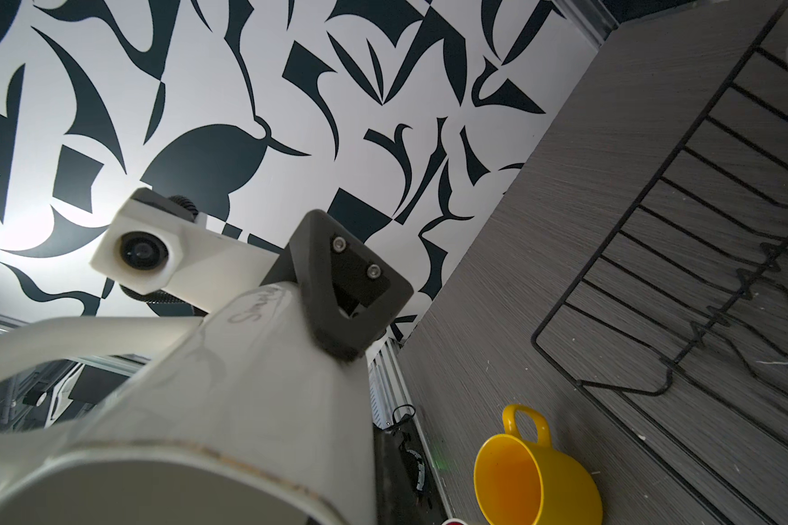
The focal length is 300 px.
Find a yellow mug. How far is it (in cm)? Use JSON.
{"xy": [520, 470], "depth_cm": 32.8}
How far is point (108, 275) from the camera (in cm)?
14.6
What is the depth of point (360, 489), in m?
0.063
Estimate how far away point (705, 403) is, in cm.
25.8
